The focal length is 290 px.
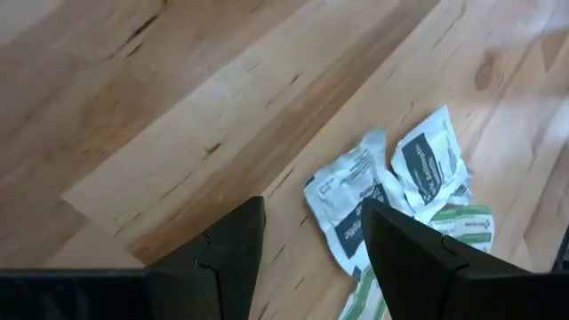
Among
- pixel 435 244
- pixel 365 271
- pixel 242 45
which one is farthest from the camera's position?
pixel 365 271

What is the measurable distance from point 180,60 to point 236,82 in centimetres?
1.8

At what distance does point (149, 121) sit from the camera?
7.9 cm

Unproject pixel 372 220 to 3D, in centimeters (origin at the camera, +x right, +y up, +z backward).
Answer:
(2.7, -1.8, -9.1)

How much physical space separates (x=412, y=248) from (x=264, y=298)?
6.0cm

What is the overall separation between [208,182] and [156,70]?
35 millimetres

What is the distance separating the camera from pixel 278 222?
0.105 meters

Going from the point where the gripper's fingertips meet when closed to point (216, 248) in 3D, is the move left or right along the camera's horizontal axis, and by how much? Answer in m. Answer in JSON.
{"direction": "left", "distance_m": 0.026}

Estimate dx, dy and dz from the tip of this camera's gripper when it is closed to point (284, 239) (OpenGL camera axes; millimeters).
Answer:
(-11, -9, 3)

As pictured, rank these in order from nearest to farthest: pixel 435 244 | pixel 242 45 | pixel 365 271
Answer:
pixel 435 244
pixel 242 45
pixel 365 271

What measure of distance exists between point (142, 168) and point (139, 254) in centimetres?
2.5

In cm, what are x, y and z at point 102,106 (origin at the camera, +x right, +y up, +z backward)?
(-4.7, 1.5, -7.3)

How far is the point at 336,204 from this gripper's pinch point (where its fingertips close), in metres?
0.013

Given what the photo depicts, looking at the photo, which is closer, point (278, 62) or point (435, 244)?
point (435, 244)

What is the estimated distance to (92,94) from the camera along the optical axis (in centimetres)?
7.2

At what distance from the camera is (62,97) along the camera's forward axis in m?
0.069

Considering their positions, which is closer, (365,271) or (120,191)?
(120,191)

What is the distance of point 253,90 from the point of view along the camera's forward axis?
3.74 inches

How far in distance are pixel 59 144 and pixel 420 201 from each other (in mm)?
146

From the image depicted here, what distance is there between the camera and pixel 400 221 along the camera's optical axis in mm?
83

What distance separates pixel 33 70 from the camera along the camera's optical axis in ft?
0.216

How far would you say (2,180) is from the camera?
65 mm

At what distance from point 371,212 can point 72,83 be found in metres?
0.090

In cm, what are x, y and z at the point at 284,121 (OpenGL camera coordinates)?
(-0.1, 1.5, -10.2)

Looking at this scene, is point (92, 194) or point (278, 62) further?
point (278, 62)

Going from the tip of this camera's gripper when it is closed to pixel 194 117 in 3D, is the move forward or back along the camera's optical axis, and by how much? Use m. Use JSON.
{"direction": "back", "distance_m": 0.024}

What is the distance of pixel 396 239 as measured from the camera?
77 mm
